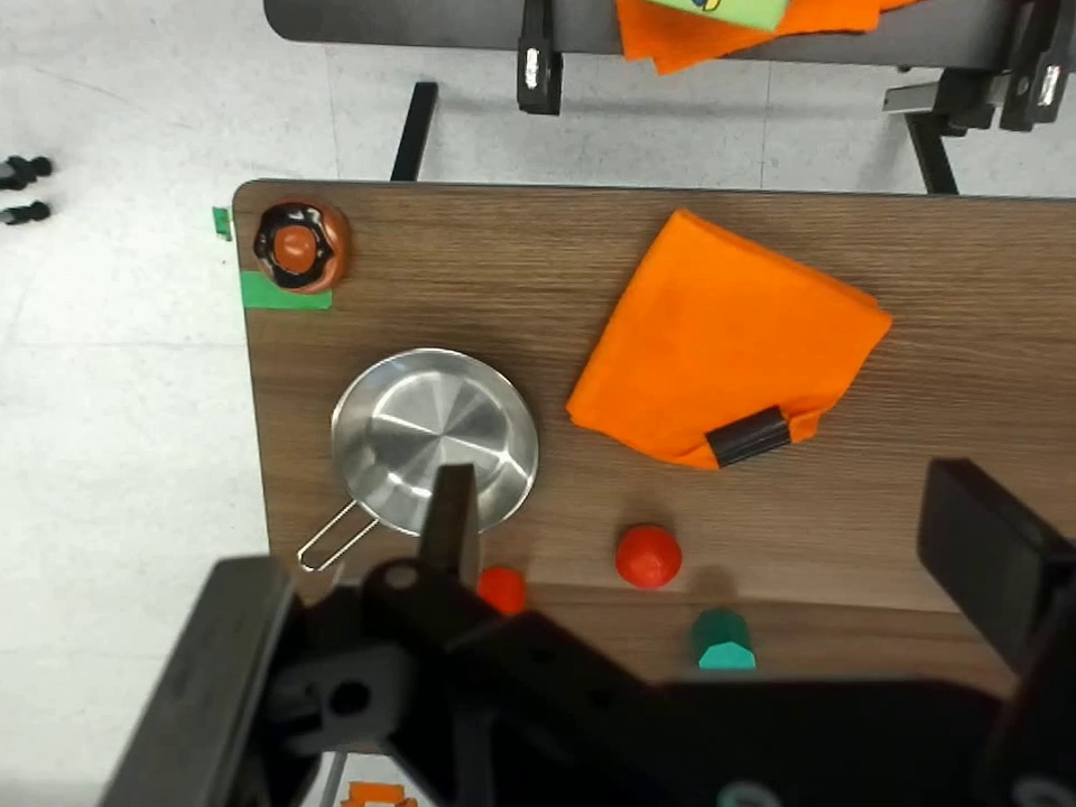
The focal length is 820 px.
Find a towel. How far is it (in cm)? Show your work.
Location: (730, 336)
Edge pixels: (615, 306), (826, 412)
Apparent span = √((826 − 615)² + (412 − 306)²) = 236 px
Real span ≈ 15.8 cm
Depth = focal length × real span / apparent span = 820 × 15.8 / 236 = 54.9 cm
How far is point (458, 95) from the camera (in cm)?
115.2
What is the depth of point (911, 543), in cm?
59.0
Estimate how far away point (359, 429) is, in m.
0.566
